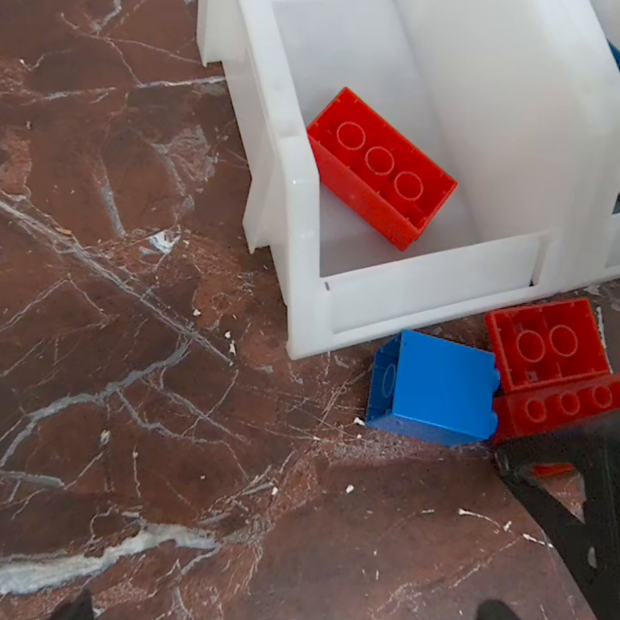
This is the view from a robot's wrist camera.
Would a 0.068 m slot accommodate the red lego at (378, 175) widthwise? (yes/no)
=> Yes
